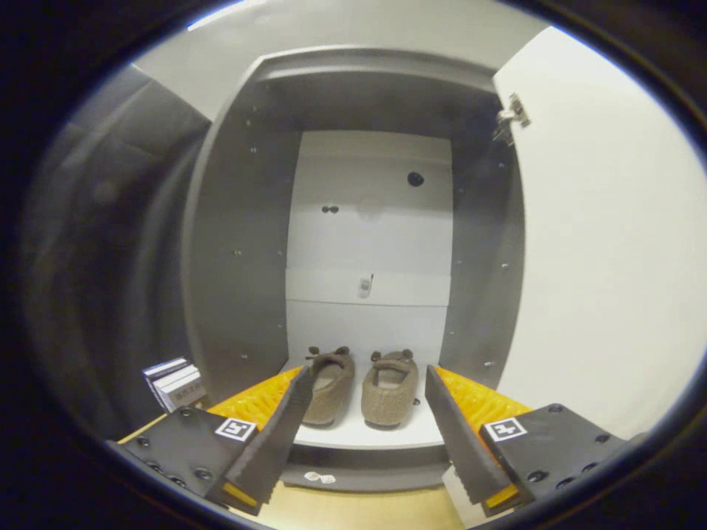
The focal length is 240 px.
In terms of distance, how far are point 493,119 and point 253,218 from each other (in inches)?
16.97

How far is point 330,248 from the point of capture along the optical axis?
19.91 inches

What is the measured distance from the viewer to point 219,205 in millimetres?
256

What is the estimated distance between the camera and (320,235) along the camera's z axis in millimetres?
507

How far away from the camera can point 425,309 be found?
1.618ft

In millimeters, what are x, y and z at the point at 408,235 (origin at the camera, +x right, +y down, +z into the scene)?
(115, -74, 500)

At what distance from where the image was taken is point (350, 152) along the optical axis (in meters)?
0.51

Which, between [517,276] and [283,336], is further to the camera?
[283,336]

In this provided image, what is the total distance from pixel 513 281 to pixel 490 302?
0.07m

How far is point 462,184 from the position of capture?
0.44 meters

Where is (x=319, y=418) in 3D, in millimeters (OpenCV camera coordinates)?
(-53, 236, 262)

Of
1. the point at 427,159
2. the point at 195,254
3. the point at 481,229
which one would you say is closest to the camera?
the point at 195,254

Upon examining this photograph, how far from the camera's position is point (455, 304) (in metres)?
0.44

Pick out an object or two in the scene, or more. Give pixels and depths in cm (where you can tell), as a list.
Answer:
- wooden floor (357, 508)
- shoe cabinet (236, 243): 30.2 cm
- metal hinge (510, 117): 22.6 cm

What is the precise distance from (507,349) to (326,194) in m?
0.47

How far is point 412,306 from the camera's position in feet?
1.62

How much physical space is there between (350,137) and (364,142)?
4.0 centimetres

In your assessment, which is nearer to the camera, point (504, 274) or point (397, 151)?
point (504, 274)
